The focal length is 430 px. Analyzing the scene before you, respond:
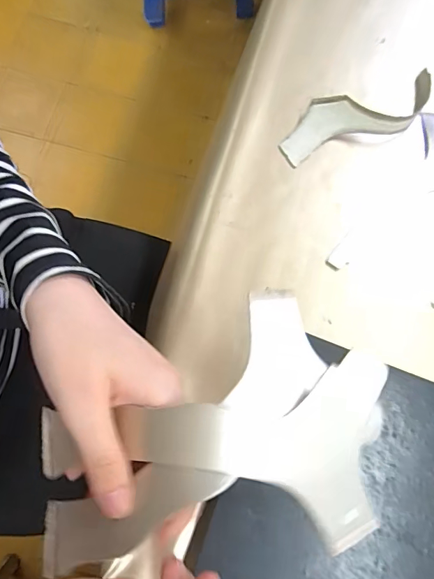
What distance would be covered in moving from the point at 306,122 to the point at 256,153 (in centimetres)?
5.5

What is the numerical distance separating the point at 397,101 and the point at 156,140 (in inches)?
33.57

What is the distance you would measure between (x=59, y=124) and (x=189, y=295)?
104.5cm

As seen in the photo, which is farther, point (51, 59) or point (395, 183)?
point (51, 59)

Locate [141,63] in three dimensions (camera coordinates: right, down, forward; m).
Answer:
(-0.213, -0.645, 1.215)

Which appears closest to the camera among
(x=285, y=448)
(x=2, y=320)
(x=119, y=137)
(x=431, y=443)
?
(x=285, y=448)

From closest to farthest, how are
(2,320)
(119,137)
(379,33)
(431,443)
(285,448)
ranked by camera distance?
1. (285,448)
2. (431,443)
3. (2,320)
4. (379,33)
5. (119,137)

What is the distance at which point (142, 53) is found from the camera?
1221 millimetres

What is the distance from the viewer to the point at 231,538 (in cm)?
31.6

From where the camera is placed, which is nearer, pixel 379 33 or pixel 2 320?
pixel 2 320

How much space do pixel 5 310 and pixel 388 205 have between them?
368mm

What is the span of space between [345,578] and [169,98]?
118.8 centimetres

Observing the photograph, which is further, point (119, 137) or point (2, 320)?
point (119, 137)

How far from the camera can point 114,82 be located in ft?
3.977

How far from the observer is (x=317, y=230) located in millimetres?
392

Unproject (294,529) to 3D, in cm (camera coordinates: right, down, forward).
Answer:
(5.6, 17.4, 31.8)

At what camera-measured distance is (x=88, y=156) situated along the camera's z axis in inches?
46.36

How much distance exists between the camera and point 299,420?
0.742 feet

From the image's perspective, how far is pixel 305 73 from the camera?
16.88 inches

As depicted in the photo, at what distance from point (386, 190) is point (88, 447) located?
337 millimetres

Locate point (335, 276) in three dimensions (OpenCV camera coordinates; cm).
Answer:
(10.5, -1.3, 38.0)

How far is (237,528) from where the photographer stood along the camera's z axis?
1.042 ft

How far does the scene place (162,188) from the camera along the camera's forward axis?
3.818 ft
